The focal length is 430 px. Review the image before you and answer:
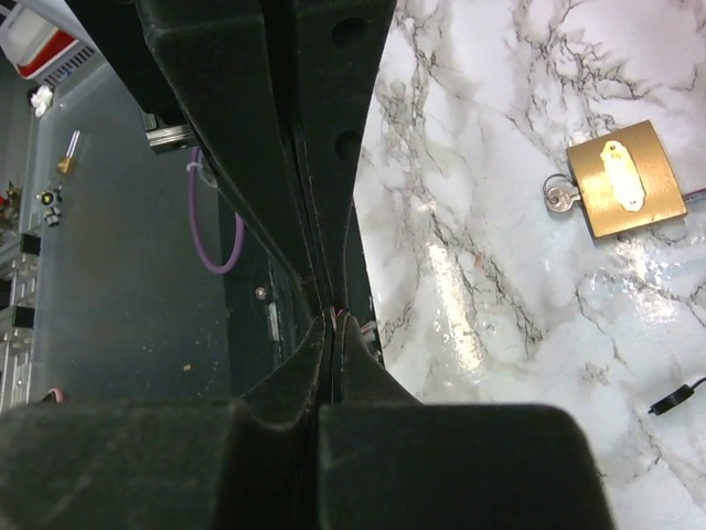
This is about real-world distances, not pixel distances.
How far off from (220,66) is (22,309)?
71.8 centimetres

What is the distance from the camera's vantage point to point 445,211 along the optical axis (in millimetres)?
343

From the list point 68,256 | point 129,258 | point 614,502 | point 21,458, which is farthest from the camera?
point 68,256

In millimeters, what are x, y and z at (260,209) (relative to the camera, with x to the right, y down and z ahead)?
(-27, -16, 121)

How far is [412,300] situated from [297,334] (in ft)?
0.37

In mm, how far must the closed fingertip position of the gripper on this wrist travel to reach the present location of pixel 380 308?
207

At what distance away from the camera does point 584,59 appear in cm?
31.3

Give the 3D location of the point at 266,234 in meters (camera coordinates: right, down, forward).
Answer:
(-0.027, -0.010, 0.130)

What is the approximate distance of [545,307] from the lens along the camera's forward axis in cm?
29.1

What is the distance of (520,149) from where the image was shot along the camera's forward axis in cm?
32.3

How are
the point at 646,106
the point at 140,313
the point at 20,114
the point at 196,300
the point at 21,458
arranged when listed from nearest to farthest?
the point at 21,458 < the point at 646,106 < the point at 196,300 < the point at 140,313 < the point at 20,114

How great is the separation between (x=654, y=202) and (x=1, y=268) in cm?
87.1

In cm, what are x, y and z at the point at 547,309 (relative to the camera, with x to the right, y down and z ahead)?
(12.9, 2.8, 29.0)

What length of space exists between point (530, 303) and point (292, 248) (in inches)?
8.54

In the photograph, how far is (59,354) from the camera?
0.58m

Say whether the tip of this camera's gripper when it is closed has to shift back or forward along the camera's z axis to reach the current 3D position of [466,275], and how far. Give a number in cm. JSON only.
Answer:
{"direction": "forward", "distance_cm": 17.4}

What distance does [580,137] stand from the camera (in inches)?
11.93

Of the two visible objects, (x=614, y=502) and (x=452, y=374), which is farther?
(x=452, y=374)

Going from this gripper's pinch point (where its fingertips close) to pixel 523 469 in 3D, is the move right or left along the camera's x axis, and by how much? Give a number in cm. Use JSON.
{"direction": "right", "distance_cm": 1.8}

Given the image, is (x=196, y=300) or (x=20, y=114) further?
(x=20, y=114)

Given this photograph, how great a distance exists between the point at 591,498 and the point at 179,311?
0.49 meters

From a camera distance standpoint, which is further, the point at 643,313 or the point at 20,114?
the point at 20,114

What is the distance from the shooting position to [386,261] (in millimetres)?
360

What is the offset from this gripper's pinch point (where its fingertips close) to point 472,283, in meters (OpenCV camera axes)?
(0.092, -0.008, 0.171)

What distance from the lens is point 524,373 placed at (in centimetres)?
28.9

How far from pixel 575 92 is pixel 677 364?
196mm

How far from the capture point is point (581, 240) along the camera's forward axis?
0.947 ft
